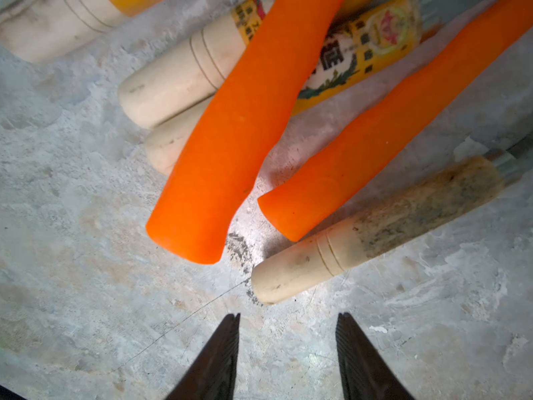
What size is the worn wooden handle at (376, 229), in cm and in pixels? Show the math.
Physical span ≈ 12.4 cm
Edges: (253, 290), (498, 170)
Span in pixels = √((498 − 253)² + (290 − 170)²) = 273 px
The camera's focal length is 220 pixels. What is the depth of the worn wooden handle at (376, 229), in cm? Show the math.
Depth = focal length × physical span ÷ span in pixels = 220 × 12.4 ÷ 273 = 10.0 cm
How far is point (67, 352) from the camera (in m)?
0.204
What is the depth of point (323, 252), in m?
0.112
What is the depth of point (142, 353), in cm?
19.0
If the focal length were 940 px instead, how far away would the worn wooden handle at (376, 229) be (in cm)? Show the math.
Depth = focal length × physical span ÷ span in pixels = 940 × 12.4 ÷ 273 = 42.7 cm
